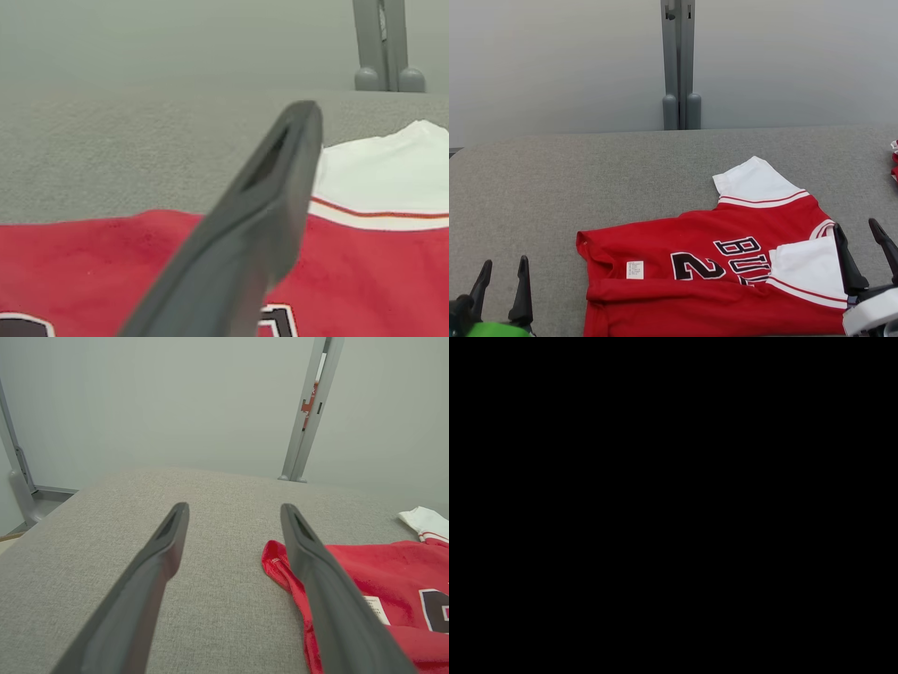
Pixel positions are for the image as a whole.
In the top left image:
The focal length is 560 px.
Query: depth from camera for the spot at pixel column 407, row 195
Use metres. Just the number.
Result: 0.34
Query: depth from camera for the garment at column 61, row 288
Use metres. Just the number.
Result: 0.34
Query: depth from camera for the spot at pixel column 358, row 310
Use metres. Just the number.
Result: 0.28
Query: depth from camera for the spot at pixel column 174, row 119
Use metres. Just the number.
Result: 0.52
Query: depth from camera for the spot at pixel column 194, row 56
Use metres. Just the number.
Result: 0.96
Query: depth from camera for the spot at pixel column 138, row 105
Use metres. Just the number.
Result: 0.56
